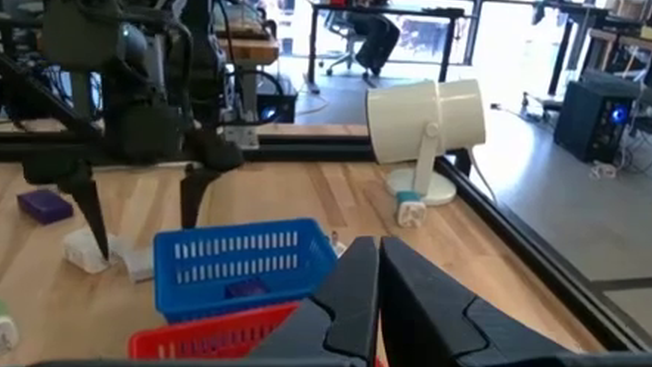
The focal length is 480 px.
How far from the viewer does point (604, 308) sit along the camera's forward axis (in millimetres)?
456

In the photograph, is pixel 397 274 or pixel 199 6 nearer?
pixel 397 274

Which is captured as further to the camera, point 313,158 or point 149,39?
point 313,158

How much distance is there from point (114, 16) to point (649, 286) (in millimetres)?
2323

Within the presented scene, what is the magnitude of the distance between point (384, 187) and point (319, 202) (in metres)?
0.11

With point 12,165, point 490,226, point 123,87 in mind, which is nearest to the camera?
point 123,87

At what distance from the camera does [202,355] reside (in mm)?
346

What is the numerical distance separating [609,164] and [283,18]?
108.56 inches

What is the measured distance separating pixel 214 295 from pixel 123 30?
24.4 centimetres

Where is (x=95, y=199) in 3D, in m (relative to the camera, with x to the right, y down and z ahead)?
(-0.202, 0.014, 0.426)

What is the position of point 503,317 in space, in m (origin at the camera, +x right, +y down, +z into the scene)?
(0.025, 0.019, 0.068)

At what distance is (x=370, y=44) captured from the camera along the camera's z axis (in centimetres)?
397.3

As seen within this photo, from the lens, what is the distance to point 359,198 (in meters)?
0.67

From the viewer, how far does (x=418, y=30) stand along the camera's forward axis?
4.21 metres

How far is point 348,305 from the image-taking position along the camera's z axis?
0.236ft

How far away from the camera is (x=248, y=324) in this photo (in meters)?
0.35

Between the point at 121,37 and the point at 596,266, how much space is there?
7.494 ft

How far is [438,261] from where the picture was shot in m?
0.54

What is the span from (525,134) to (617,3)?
1.17m

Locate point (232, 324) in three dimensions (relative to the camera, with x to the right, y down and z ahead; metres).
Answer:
(-0.067, 0.102, 0.350)

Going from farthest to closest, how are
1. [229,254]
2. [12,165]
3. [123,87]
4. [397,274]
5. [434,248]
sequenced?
[12,165]
[434,248]
[229,254]
[123,87]
[397,274]

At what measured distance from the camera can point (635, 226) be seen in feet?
8.20

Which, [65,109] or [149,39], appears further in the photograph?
[65,109]
